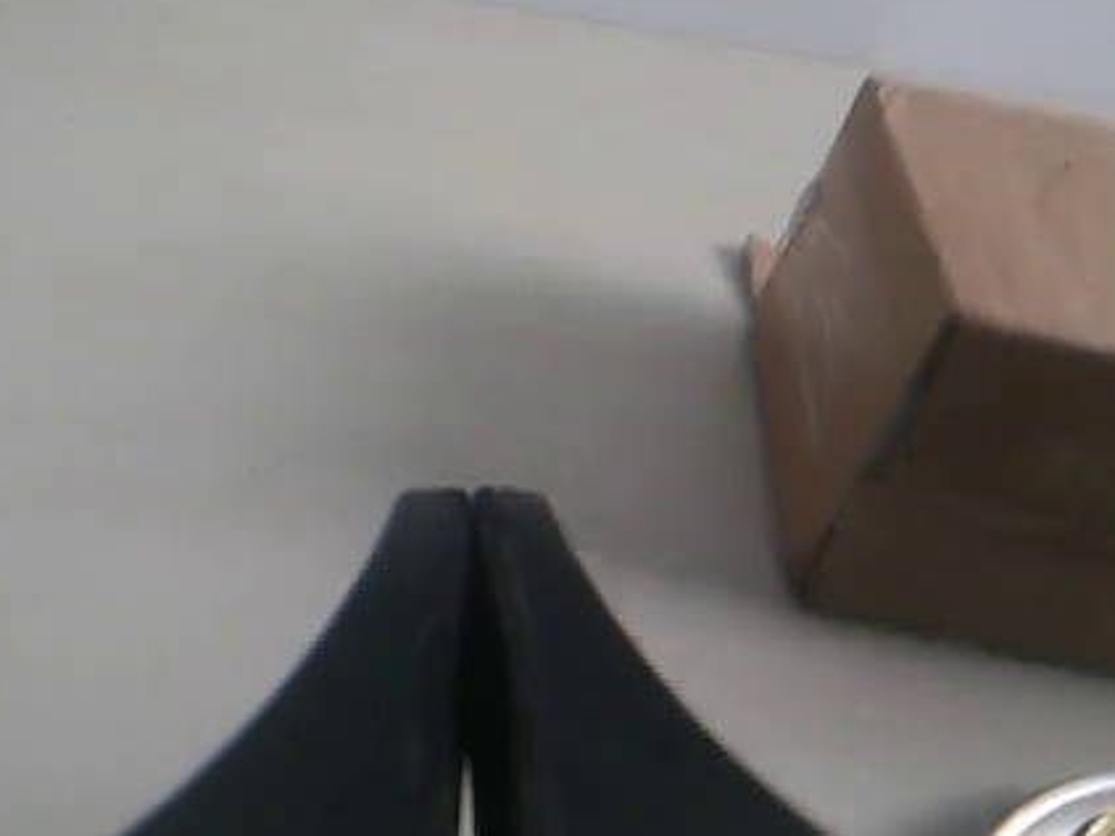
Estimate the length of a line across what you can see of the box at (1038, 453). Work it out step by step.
Actual size: about 17.0 cm
Endpoints: (999, 651), (1104, 124)
Size in pixels = sqrt((1104 - 999)^2 + (651 - 124)^2) = 537 px
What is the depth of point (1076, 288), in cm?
33.7
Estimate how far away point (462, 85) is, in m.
0.601
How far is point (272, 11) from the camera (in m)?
0.628
